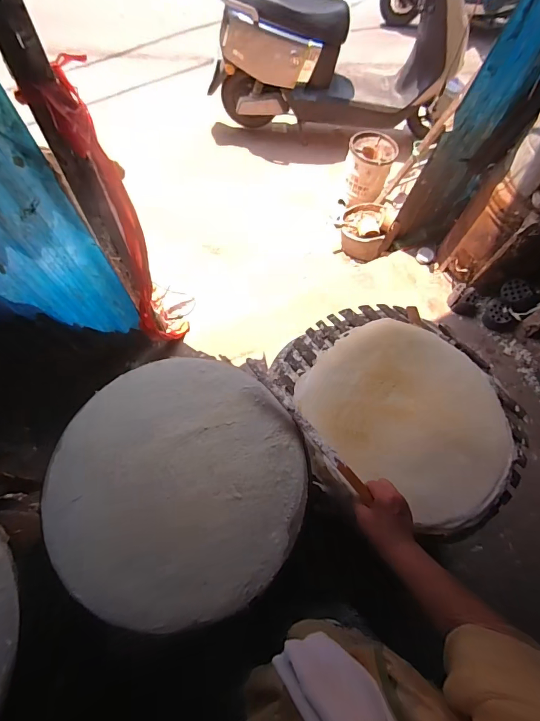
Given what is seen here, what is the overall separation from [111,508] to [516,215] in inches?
60.65

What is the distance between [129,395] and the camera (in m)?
0.587

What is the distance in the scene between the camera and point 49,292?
1036mm

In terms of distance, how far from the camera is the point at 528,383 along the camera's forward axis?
1.535 m

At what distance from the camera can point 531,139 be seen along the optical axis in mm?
1216

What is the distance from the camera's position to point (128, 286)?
1179mm

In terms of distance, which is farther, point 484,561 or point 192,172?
point 192,172

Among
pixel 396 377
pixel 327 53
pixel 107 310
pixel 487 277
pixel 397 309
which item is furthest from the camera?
pixel 327 53

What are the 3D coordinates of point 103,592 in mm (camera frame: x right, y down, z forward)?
(-212, 294, 473)

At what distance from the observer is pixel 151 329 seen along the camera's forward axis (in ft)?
4.293

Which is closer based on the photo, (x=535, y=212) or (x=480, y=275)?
(x=535, y=212)

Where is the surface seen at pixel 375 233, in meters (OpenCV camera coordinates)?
(0.530, -0.641, 1.880)

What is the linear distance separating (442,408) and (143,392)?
0.541 metres

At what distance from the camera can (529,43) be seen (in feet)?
3.503

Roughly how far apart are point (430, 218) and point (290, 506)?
5.382 ft

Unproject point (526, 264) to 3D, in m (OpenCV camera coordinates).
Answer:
(1.011, -0.378, 1.464)

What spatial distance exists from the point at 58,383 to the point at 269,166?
2034 mm

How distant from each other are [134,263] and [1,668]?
94.1cm

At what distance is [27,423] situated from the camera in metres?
1.216

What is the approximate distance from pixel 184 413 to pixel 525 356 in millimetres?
1577

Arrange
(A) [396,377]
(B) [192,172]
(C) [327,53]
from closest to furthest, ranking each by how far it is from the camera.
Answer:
(A) [396,377]
(C) [327,53]
(B) [192,172]

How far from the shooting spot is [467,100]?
1.206 metres
